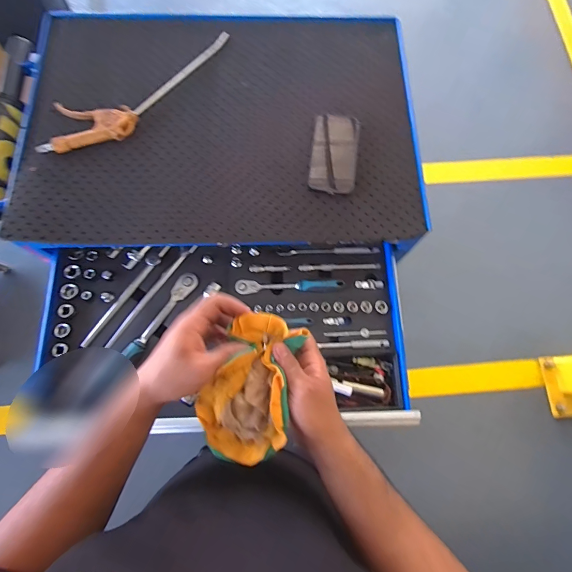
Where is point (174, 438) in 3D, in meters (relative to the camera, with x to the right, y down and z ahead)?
(-0.188, 0.257, 0.618)

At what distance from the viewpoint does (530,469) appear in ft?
5.18

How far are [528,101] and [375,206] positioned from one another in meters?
2.10

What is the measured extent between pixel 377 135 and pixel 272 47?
10.39 inches

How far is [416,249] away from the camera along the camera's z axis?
233.4cm

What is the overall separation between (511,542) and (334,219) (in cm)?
177.7

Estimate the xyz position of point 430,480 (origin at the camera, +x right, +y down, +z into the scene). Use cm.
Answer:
(65.0, 87.8, 164.8)

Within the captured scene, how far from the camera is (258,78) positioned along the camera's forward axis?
2.214 ft

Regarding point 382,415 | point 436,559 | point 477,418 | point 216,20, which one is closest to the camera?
point 436,559

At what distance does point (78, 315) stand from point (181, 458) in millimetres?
297

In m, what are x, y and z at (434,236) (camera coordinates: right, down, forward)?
(0.944, -0.315, 2.327)

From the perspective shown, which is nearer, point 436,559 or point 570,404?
point 436,559

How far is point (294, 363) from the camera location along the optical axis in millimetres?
403

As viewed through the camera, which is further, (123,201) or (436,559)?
(123,201)

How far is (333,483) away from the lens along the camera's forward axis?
0.38m

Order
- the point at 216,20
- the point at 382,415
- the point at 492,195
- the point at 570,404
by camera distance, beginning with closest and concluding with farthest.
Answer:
the point at 382,415
the point at 216,20
the point at 570,404
the point at 492,195

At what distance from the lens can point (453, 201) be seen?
213.3 cm

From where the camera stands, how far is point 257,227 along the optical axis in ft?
1.95

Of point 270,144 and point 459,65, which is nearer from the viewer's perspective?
point 270,144

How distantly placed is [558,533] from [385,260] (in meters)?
1.68

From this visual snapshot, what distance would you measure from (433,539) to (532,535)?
167.9cm

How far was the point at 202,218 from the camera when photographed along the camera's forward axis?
1.950 ft

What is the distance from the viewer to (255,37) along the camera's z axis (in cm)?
70.4
